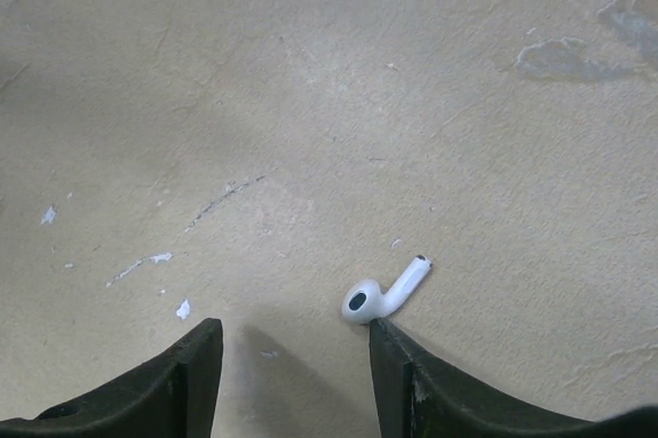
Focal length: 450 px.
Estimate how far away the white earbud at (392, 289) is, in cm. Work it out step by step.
Real size ≈ 3.1 cm
Endpoints: (343, 313), (427, 274)
Apparent size = √((427 - 343)² + (313 - 274)²) = 93 px
Depth = focal length · real size / apparent size = 450 · 3.1 / 93 = 15.0 cm
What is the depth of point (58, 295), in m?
0.181
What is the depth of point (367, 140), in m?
0.155
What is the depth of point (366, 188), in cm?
15.5
